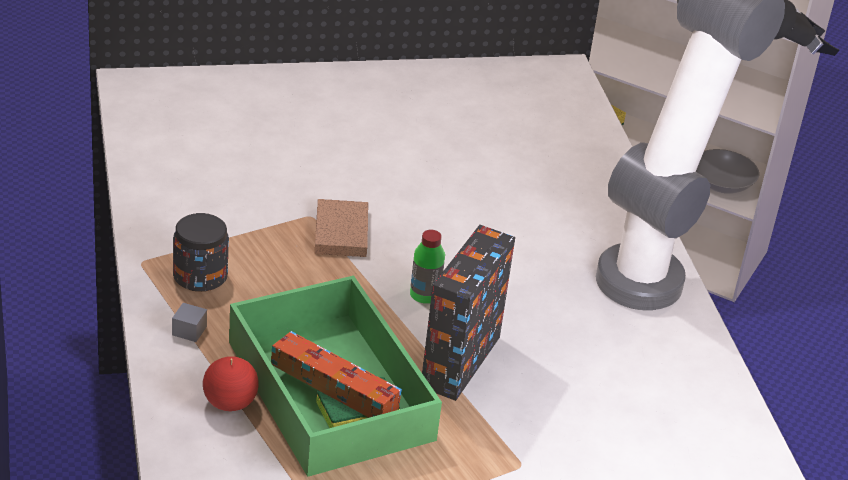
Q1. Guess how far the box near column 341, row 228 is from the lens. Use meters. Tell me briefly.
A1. Maybe 2.8m.

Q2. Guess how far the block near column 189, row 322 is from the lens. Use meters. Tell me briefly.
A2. Maybe 2.6m.

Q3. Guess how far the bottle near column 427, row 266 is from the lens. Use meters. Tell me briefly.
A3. Maybe 2.7m.

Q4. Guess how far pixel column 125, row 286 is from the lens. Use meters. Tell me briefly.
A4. Maybe 2.7m.

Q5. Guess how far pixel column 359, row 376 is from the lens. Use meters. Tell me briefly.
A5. Maybe 2.5m.

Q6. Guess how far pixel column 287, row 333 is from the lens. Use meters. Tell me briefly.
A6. Maybe 2.6m.

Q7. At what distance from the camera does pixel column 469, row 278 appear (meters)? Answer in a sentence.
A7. That's 2.5m.

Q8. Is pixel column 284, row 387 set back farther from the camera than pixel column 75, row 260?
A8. No

